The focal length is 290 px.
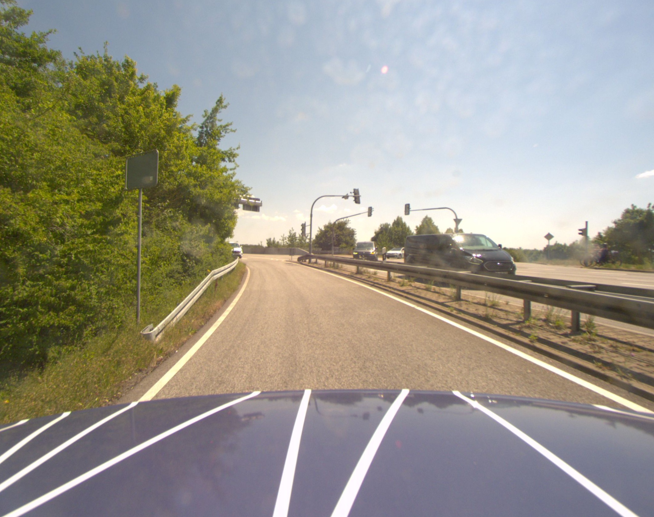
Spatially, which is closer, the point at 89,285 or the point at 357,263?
the point at 89,285

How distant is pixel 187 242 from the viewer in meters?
10.7

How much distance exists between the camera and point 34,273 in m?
3.87

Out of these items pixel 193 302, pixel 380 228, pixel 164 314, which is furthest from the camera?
pixel 380 228

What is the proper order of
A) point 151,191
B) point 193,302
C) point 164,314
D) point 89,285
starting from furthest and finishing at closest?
1. point 193,302
2. point 164,314
3. point 151,191
4. point 89,285

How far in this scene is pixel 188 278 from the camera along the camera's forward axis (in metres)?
10.8

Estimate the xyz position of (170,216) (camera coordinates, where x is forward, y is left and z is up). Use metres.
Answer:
(10.20, 5.79, 1.54)

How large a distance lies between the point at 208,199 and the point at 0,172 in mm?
8653

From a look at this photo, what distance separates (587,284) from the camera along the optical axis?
12036mm

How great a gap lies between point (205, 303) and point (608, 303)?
25.9 feet

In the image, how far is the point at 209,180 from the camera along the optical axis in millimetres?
12990

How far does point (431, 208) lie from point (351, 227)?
75.0 feet

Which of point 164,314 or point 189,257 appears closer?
point 164,314

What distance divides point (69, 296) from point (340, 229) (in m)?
50.9

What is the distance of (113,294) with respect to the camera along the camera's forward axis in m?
4.74

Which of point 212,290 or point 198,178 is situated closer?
point 212,290

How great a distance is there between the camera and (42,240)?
3518 millimetres

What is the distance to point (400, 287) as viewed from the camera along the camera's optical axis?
1024cm

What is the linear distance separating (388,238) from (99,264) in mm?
52897

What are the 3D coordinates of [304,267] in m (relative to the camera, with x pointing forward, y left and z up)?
(20.51, 1.65, -0.65)

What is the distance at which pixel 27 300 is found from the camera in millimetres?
3507

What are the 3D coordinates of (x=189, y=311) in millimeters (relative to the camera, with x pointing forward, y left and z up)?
(6515, 3183, -1227)

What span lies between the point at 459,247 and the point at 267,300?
8564mm
